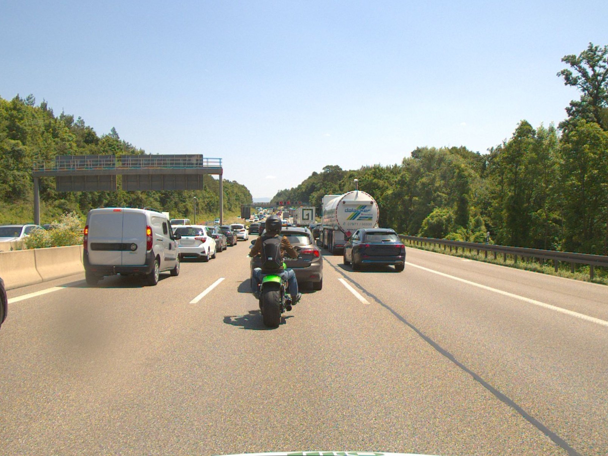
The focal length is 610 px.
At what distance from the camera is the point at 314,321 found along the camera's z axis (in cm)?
995

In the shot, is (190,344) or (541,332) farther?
(541,332)

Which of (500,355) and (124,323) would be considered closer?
(500,355)

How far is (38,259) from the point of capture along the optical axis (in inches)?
627

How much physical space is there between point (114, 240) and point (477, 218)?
225 ft

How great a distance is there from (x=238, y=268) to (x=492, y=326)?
13364 millimetres

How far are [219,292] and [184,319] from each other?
409cm

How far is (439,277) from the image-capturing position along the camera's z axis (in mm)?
19067

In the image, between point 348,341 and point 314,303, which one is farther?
point 314,303

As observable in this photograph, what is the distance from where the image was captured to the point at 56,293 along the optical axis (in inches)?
538

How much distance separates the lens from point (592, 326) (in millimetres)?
9794

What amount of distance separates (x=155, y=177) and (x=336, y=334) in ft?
218

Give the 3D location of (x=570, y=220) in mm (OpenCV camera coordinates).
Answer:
(20182, -500, 46551)

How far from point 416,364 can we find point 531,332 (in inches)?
124

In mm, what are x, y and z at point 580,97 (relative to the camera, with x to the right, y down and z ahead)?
(27032, -12137, 59943)

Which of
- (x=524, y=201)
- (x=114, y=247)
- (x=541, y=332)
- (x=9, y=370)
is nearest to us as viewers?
(x=9, y=370)

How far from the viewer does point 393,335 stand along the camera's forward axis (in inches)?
344

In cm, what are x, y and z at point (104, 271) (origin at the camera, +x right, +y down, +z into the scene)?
(-484, 101, 1489)

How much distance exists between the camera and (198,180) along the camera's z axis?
72.7 m

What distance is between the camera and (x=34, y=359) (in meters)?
6.94

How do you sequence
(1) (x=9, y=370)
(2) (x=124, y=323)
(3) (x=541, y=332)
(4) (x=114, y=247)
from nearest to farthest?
(1) (x=9, y=370), (3) (x=541, y=332), (2) (x=124, y=323), (4) (x=114, y=247)

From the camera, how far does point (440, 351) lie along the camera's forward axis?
7.61m

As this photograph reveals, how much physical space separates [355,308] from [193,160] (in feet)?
208
